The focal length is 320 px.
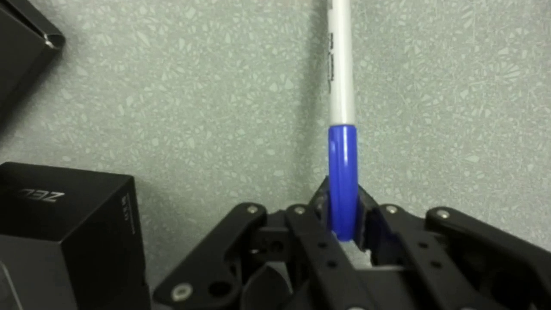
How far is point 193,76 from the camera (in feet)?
0.653

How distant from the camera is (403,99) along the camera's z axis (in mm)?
192

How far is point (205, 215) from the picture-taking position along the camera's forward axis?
9.61 inches

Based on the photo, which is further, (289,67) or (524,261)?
(289,67)

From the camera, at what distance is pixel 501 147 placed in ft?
0.648

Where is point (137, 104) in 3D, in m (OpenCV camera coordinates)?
(-0.093, -0.035, 0.211)

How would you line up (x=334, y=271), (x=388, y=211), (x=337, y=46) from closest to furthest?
(x=334, y=271) < (x=388, y=211) < (x=337, y=46)

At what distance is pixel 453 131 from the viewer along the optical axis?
19.7 centimetres

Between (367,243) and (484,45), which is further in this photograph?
(484,45)

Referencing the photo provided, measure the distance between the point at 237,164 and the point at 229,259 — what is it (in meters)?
0.127

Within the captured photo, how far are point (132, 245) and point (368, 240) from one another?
0.187 m

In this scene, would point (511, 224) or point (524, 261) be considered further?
point (511, 224)

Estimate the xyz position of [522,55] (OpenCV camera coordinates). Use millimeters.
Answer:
(136, -56, 175)

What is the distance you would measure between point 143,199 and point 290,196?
113mm

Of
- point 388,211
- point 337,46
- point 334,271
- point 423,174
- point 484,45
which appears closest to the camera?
point 334,271

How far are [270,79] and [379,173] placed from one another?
0.096 metres

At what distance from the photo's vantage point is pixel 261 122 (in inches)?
8.16

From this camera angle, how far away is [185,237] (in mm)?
256

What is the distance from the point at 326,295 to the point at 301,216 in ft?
0.163

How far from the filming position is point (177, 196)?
0.239 meters

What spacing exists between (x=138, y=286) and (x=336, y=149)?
0.705ft

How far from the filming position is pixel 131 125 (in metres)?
0.218

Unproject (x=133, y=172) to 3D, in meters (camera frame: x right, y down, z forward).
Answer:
(-0.106, 0.012, 0.234)
